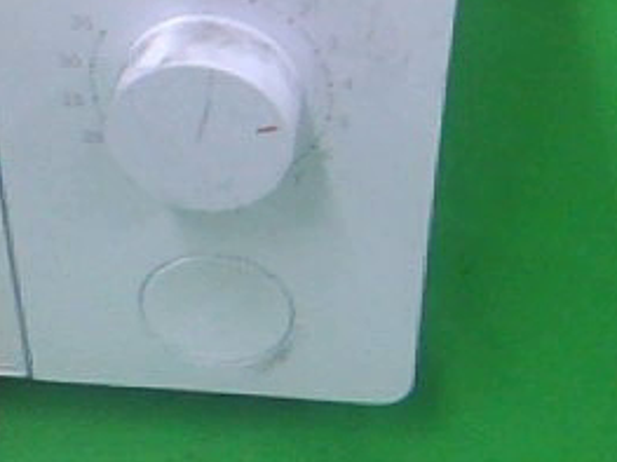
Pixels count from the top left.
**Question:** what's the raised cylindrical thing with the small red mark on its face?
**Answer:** It's a rotary knob, probably a timer dial.

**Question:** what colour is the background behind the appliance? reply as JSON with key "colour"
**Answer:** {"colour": "green"}

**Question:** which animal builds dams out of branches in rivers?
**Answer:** Beavers build dams out of branches.

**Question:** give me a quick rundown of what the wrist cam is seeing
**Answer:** It's a close-up of the lower corner of a white appliance, probably a microwave, against a plain green background. The panel has a round knob with numbers around it and a flat circular button underneath. There are some smudges on the panel, and the image is a bit blurry.

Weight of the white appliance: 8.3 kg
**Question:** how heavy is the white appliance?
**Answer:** 8.3 kg

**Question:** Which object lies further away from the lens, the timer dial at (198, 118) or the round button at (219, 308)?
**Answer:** Comparing how far the timer dial at (198, 118) and the round button at (219, 308) are from the camera, the farther is the round button.

